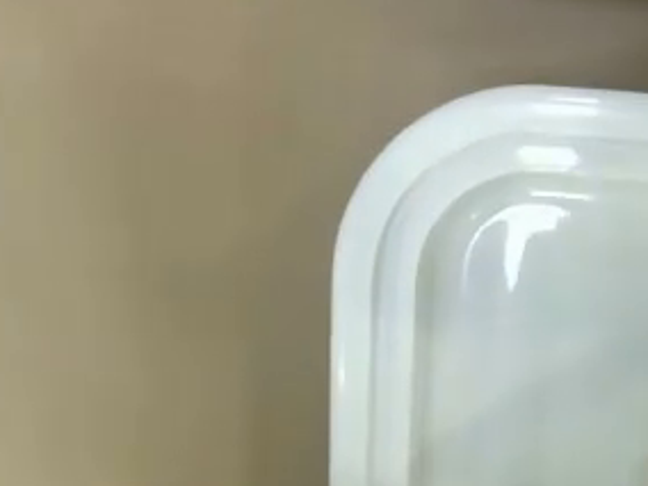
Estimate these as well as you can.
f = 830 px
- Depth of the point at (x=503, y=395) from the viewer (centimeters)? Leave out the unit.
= 19.3
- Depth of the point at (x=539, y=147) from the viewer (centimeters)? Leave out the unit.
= 16.8
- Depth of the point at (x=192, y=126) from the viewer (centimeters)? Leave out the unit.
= 22.1
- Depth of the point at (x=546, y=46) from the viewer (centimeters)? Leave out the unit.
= 18.9
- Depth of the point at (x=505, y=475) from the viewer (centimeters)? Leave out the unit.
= 19.6
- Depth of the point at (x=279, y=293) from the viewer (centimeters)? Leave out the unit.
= 21.8
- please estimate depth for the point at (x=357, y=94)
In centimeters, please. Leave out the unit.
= 20.5
